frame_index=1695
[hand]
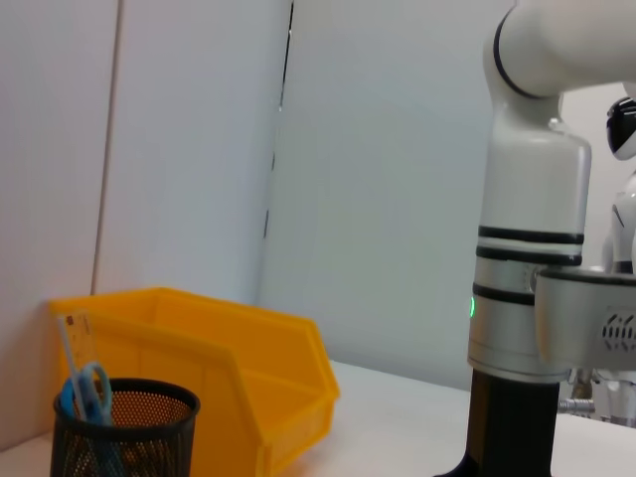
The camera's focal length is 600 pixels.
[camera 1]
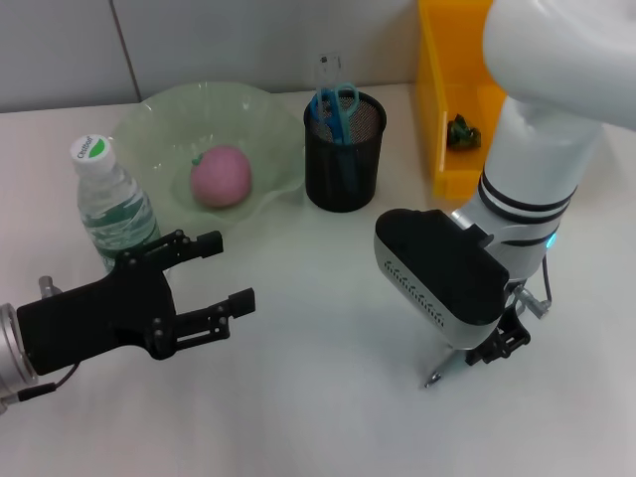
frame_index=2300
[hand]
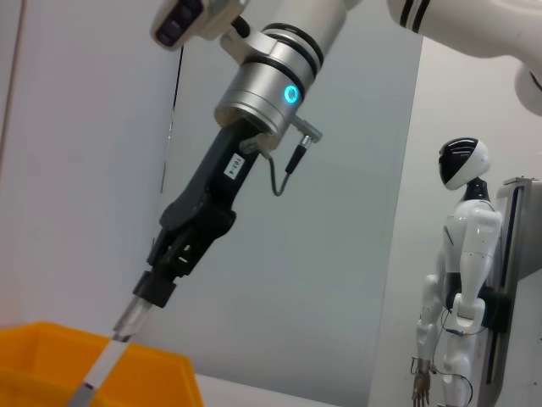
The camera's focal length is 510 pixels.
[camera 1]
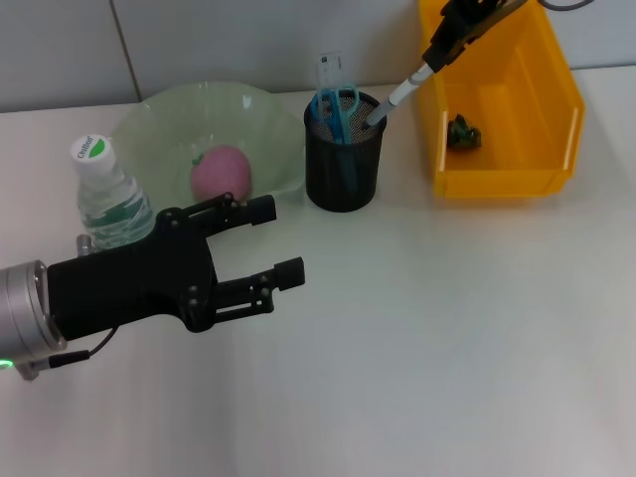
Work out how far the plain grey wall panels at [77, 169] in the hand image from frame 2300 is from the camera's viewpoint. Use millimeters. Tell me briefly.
Roughly 655 mm.
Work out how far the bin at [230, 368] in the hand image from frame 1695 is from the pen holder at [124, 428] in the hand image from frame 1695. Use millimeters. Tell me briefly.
I get 126 mm.
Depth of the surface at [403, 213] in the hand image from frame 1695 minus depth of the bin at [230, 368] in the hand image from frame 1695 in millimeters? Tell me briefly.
Just about 447 mm.
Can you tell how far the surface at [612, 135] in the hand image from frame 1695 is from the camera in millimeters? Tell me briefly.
Approximately 1907 mm.
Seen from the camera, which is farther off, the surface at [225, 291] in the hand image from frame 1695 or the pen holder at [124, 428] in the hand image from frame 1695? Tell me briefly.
Probably the surface at [225, 291] in the hand image from frame 1695.
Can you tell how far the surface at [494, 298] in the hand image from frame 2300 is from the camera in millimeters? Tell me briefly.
About 1851 mm from the camera.
